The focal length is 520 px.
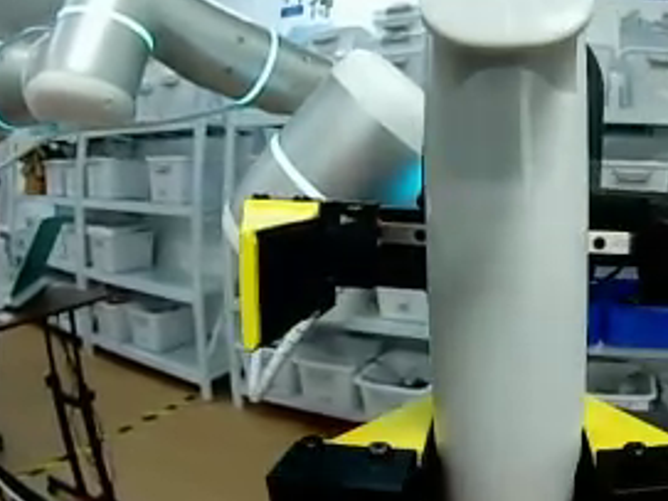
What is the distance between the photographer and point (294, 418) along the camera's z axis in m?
2.38

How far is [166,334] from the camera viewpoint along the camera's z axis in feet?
9.60

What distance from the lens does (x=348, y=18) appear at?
2.63 metres

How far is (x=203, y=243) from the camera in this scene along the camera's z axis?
9.222ft

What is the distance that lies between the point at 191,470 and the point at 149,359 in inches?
42.57

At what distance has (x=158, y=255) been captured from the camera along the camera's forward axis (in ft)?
11.05

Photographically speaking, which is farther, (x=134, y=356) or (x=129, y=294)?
(x=129, y=294)

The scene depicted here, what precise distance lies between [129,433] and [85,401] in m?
0.81

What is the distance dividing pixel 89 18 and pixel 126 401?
2.44 metres

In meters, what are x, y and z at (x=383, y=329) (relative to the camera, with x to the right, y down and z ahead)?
(0.190, 0.314, 2.077)

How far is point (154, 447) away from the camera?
2.05 metres

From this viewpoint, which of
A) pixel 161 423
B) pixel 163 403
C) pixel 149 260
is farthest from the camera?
pixel 149 260

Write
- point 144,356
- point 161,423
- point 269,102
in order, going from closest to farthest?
point 269,102
point 161,423
point 144,356

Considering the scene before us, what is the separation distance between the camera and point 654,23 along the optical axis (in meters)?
1.85

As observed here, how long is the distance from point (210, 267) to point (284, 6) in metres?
1.53

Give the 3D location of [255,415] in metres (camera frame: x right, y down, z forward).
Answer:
(-0.418, 0.780, 2.420)

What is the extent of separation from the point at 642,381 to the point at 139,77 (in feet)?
6.71

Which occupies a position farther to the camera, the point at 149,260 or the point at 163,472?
the point at 149,260

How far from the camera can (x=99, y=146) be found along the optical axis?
3.42 meters

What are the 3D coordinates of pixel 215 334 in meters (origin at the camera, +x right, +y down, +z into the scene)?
(-0.644, 0.435, 2.693)

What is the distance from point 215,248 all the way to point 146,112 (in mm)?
868

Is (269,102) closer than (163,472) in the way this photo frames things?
Yes

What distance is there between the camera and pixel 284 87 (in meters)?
0.64
